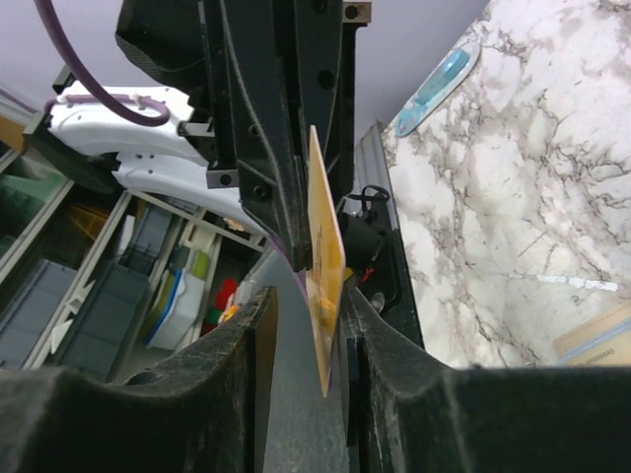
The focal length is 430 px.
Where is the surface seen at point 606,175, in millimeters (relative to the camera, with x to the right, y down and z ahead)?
(218, -45, 311)

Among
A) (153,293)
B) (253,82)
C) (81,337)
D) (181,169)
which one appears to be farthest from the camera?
(153,293)

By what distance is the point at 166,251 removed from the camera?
2592mm

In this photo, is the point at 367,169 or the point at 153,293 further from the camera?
the point at 153,293

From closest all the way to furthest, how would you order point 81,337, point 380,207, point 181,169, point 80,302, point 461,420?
point 461,420, point 181,169, point 380,207, point 81,337, point 80,302

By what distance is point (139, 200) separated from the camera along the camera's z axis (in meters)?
2.756

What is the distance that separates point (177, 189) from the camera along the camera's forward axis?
49.3 centimetres

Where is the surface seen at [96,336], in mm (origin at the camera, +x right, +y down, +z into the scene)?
(-1004, 459, 1970)

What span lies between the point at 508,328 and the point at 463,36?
451 mm

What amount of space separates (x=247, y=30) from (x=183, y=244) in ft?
8.668

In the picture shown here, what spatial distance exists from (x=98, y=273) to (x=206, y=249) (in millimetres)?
643

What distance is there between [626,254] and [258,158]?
0.247m

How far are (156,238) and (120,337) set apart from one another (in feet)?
2.463

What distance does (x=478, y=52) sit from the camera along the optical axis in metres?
0.546

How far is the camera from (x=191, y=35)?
0.258 metres

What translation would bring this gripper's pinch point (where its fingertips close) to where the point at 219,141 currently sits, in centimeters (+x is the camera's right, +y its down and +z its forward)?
(-4.7, -6.8, 7.2)

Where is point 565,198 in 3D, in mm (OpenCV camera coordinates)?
(201, -30, 335)

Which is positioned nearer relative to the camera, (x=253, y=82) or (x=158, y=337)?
(x=253, y=82)

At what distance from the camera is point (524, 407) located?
0.103ft

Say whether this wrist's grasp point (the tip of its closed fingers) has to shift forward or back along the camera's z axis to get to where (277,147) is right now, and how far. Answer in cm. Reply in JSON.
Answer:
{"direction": "forward", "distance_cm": 2.0}

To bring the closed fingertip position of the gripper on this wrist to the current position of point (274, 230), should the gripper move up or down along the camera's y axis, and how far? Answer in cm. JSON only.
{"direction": "up", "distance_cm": 2.2}

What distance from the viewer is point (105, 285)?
2.190 meters

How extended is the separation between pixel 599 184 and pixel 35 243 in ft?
8.747

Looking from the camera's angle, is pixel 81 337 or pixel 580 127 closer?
pixel 580 127

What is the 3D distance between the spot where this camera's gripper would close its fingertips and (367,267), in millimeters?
400

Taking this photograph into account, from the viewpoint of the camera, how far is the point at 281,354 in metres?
0.702

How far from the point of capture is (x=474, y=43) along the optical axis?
0.561 metres
